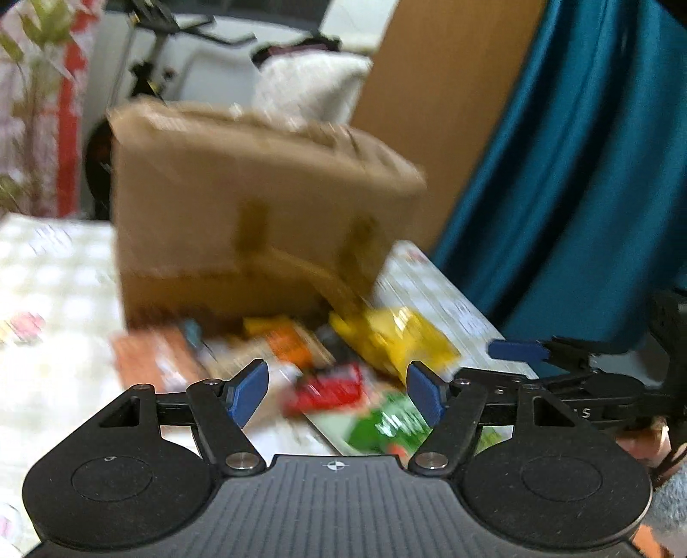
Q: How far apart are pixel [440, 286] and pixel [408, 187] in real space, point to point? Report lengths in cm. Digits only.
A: 34.5
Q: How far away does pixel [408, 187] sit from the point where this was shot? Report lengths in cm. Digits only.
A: 30.3
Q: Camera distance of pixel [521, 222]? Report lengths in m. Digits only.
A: 0.616
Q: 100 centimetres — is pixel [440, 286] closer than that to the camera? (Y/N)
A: Y
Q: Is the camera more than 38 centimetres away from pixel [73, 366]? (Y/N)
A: N
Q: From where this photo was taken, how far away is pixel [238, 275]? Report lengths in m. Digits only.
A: 0.293
